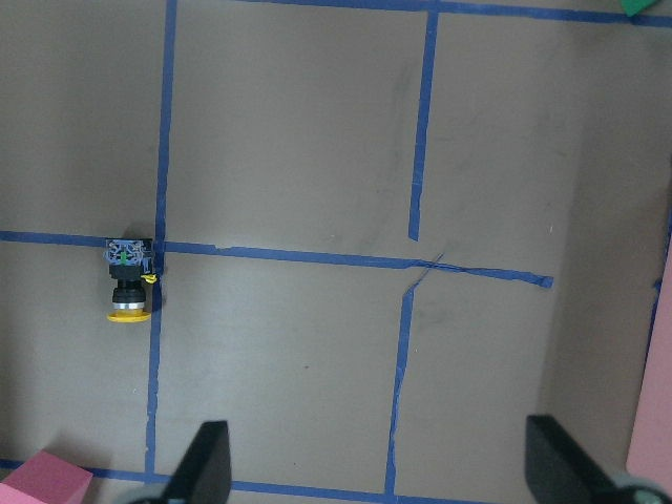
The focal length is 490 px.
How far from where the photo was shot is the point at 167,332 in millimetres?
478

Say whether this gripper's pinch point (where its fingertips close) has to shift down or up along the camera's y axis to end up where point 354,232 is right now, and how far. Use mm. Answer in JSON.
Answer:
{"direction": "up", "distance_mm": 78}

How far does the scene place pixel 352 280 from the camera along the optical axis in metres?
0.47

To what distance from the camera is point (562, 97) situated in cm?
44.4

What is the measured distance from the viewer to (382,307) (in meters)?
0.47

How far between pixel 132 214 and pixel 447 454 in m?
0.39

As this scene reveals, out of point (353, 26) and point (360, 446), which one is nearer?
point (353, 26)

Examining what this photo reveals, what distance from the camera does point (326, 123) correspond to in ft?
1.49

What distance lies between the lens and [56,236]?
473 mm

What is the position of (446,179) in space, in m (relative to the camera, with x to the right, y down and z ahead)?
(0.102, -0.070, 0.454)

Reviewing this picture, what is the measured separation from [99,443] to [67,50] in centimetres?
38.4

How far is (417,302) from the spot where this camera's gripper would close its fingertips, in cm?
31.3

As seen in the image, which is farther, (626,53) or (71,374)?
(71,374)

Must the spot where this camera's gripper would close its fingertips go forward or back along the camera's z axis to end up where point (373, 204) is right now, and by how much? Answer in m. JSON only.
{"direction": "forward", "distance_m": 0.298}

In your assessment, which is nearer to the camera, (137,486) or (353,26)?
(353,26)

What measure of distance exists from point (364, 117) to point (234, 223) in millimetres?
158

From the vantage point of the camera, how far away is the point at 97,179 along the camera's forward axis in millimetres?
466

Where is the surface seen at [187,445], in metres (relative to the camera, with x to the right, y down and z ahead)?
(-0.150, 0.193, 0.488)

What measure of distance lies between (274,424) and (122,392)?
155 millimetres

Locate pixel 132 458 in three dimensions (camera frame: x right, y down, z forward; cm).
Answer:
(-20.6, 20.7, 49.1)

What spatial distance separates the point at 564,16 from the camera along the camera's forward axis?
1.433 ft

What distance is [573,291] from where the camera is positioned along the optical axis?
460mm

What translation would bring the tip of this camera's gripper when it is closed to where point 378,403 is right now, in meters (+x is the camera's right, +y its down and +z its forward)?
(0.028, 0.089, 0.317)

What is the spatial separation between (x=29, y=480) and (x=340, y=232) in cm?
37.1

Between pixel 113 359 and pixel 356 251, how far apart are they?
0.863ft
